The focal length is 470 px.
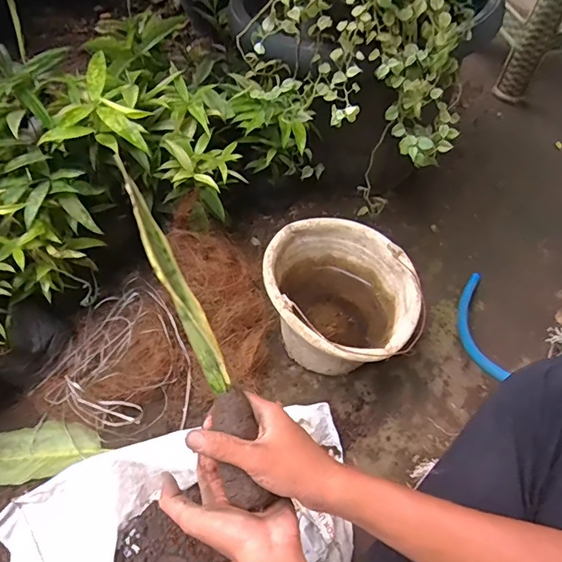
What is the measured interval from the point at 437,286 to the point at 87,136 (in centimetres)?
66.2

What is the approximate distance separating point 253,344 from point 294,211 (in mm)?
377

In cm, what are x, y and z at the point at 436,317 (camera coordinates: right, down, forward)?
(28.2, 6.8, 85.7)

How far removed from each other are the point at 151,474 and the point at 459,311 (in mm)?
577

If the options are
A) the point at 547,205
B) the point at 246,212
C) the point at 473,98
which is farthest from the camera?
the point at 473,98

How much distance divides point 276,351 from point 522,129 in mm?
879

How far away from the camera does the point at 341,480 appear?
387 mm

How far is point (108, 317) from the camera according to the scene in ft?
2.619

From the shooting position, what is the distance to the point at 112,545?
60.0 cm

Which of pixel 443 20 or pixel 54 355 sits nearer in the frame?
pixel 443 20

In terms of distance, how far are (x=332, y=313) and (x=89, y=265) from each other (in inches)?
16.44

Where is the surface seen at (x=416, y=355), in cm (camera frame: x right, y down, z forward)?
(23.2, 12.9, 80.5)

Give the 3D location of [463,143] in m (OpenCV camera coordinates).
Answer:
(0.410, -0.306, 1.075)

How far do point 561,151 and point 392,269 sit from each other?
2.429ft

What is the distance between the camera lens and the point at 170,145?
2.361ft

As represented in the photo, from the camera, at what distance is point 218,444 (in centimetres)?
39.5

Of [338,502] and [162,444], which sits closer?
[338,502]

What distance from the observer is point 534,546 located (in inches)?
13.38

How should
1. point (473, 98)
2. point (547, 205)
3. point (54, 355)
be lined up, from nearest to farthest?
1. point (54, 355)
2. point (547, 205)
3. point (473, 98)

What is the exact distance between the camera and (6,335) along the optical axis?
695 mm

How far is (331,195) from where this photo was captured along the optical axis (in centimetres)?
102.1

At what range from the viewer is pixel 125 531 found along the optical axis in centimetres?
63.0

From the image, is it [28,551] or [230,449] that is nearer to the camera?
[230,449]
